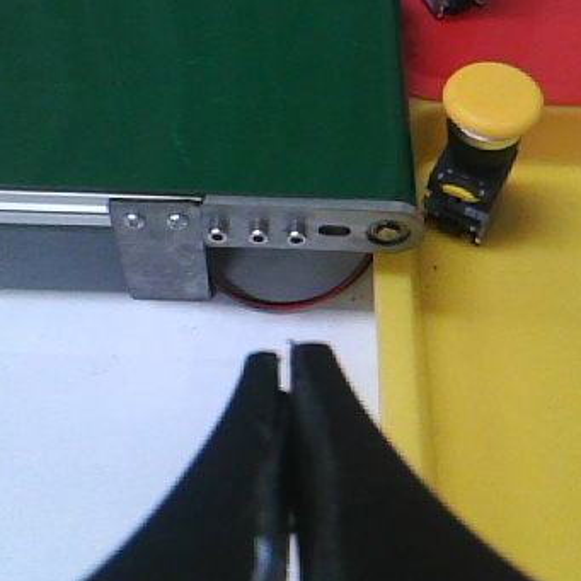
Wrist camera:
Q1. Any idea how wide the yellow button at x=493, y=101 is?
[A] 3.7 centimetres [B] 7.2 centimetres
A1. [A]

